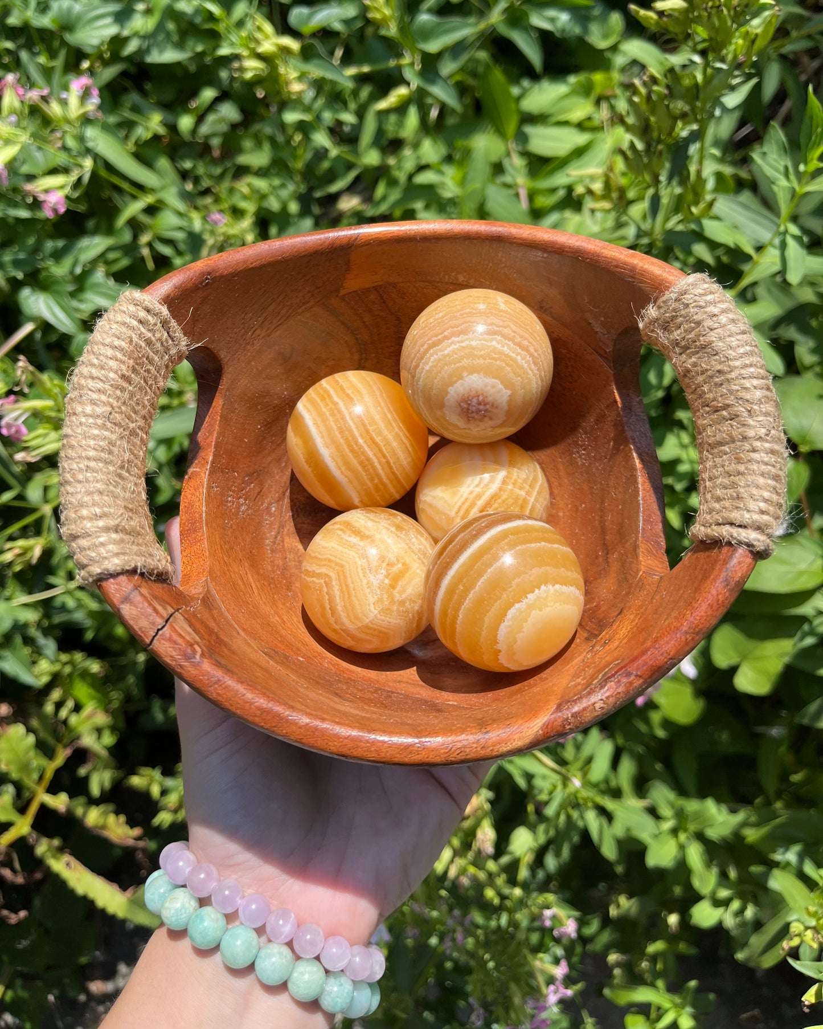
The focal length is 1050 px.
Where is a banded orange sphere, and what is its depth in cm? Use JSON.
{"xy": [504, 592], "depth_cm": 25.0}
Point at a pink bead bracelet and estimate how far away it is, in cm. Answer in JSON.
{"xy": [270, 919], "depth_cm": 26.9}
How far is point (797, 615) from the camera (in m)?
0.291
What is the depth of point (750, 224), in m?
0.284
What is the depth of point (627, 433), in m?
0.273
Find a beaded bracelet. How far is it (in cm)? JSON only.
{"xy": [242, 940], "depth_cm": 26.6}
